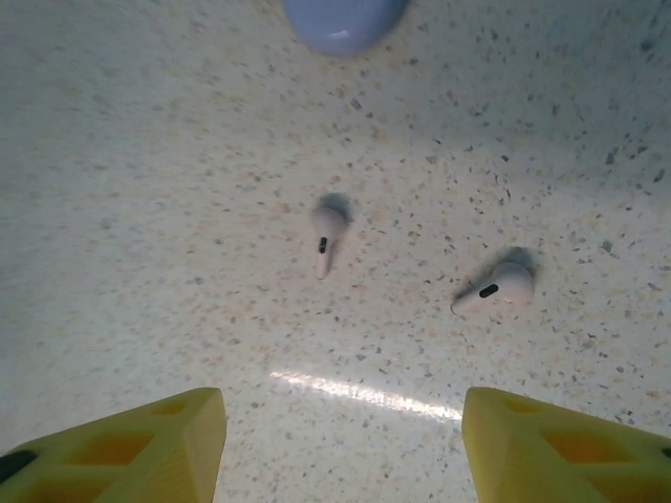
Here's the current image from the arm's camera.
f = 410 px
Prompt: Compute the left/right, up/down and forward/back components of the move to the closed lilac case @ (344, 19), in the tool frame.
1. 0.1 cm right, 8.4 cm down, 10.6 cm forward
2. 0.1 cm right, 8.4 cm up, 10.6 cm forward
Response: 2

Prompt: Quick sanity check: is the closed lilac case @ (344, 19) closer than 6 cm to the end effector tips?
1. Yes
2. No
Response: 2

